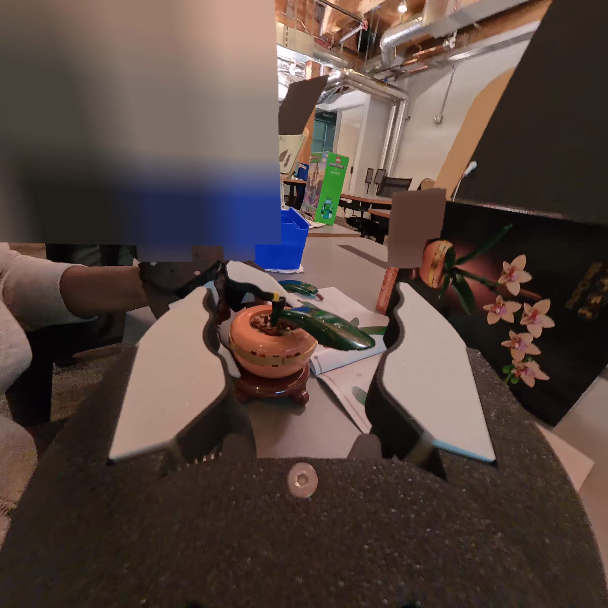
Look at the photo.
Tell me which of the pot located at (273, 348) and the leaf located at (329, 326) sits nearer to the lens. Tell me briefly. The leaf, it seems.
What's the depth to the open instruction booklet located at (345, 362)? Give it in cm. A rough figure will do. Tell me briefly. 30 centimetres or so.
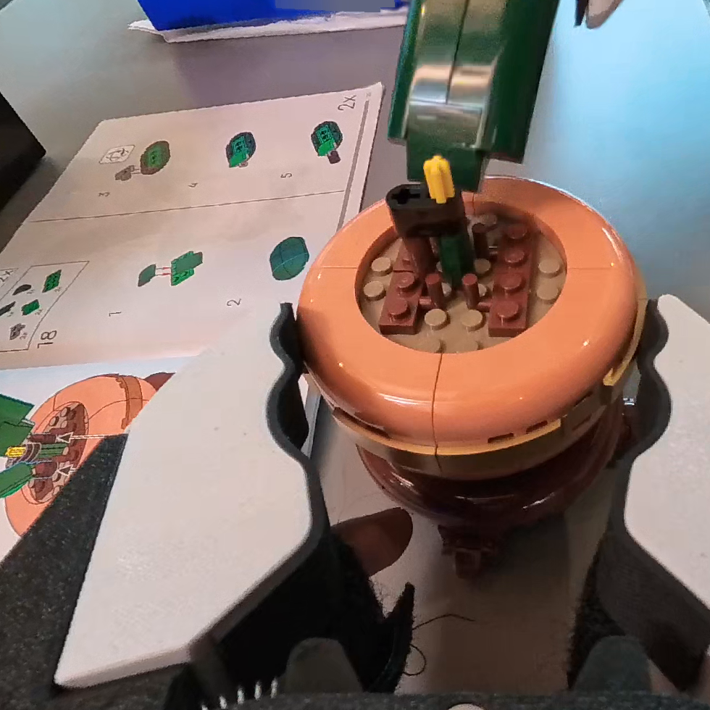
Tell me which of the spot at (298, 454) and the yellow peg located at (435, 176) sits nearer to the lens. Tell me briefly. The spot at (298, 454), it seems.
What's the depth to the spot at (218, 526)? Give it in cm. A rough figure will do. Tell me briefly. 8 centimetres or so.
